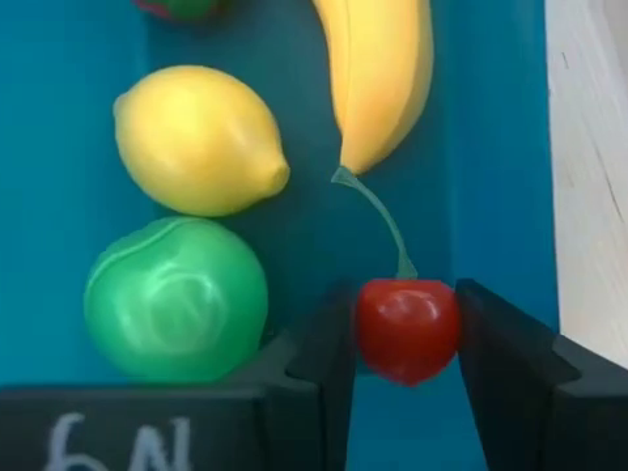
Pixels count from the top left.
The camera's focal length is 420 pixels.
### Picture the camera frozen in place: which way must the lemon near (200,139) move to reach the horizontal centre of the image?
right

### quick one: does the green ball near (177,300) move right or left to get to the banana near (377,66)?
right

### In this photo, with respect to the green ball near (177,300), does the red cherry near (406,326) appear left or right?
right

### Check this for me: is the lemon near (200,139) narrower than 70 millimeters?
yes

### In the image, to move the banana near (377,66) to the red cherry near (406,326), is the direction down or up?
down

